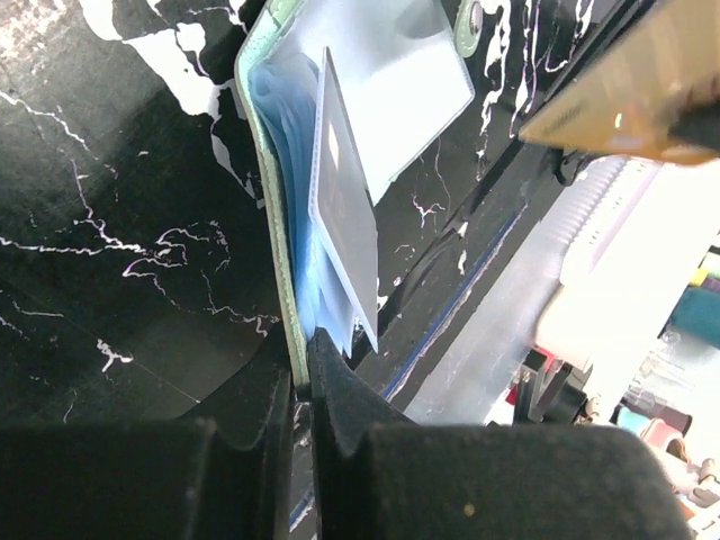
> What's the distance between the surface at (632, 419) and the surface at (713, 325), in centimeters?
Approx. 60 cm
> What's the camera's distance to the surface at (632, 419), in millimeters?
Approx. 2115 mm
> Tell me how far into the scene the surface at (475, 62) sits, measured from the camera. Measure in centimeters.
Approx. 24 cm
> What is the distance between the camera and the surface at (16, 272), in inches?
Approx. 4 in
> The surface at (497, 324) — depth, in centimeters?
Approx. 53 cm
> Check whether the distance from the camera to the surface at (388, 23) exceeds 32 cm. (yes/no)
No
